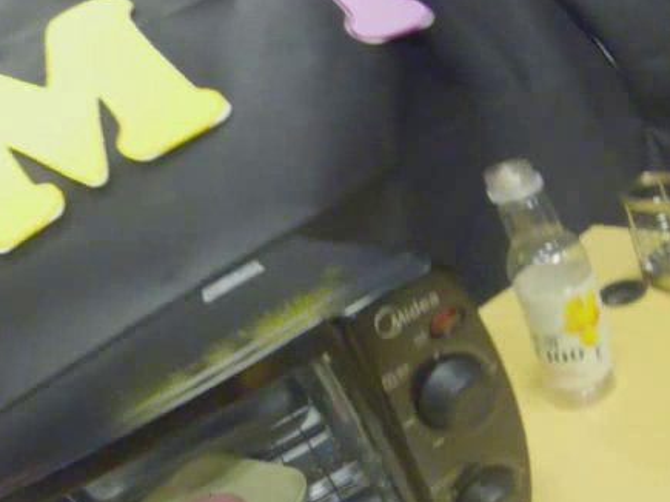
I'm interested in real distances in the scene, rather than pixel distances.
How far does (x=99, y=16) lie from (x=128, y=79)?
11.8 cm

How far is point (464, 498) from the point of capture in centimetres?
21.5

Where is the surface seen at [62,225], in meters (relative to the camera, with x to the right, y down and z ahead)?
(-0.295, -0.043, 0.486)

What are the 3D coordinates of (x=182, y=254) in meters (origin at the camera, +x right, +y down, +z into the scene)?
(-0.169, 0.003, 0.533)

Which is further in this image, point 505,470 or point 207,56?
point 207,56

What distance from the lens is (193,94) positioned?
1.781 ft

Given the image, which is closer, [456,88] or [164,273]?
[164,273]

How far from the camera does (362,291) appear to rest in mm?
209

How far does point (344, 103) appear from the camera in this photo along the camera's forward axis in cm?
60.2

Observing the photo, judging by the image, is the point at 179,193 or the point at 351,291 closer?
the point at 351,291

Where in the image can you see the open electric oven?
[251, 444]

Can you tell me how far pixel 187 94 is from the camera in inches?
21.28

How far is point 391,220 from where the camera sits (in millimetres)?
620

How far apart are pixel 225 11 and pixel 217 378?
21.99 inches

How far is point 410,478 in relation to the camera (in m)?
0.212

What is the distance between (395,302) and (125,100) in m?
0.464

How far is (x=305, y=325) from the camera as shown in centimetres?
20.0

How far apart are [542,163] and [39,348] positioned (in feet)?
2.489
